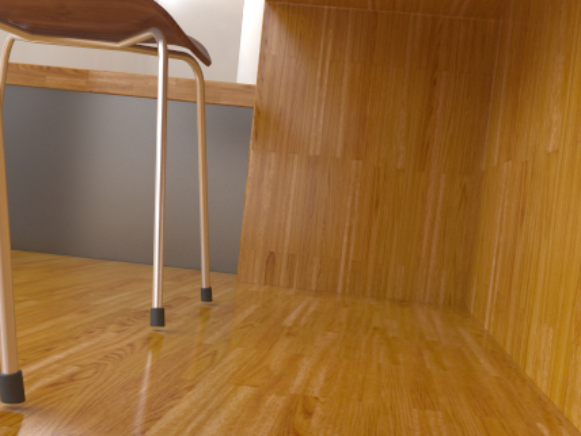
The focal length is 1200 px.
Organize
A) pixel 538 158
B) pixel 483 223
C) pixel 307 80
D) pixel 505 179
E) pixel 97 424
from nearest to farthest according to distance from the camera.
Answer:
1. pixel 97 424
2. pixel 538 158
3. pixel 505 179
4. pixel 483 223
5. pixel 307 80

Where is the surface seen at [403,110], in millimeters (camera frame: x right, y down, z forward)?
(219, -206, 2352)

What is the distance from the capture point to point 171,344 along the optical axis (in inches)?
51.0

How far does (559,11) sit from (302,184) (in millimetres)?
983

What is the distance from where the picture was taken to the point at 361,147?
92.8 inches

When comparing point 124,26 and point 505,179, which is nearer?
point 124,26

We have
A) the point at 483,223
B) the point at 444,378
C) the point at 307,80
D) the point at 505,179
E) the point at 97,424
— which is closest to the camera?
the point at 97,424

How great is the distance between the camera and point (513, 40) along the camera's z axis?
1976 millimetres

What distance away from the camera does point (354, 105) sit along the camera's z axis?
7.74ft

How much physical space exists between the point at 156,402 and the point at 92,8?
69cm

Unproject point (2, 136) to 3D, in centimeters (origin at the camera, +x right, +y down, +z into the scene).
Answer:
(-19, -5, 81)

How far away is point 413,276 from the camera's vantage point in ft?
7.72

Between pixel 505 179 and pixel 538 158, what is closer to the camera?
pixel 538 158

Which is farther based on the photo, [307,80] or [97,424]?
[307,80]

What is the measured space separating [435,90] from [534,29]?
25.7 inches

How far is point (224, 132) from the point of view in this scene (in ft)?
8.62

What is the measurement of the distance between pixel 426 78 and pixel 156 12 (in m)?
0.98

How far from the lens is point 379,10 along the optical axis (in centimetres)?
235

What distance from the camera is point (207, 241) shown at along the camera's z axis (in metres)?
1.80

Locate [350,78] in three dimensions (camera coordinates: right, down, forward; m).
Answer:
(0.12, -0.27, 2.36)

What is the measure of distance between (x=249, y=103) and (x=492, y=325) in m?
0.99

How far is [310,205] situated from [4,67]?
77cm

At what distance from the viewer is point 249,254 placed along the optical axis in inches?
93.5
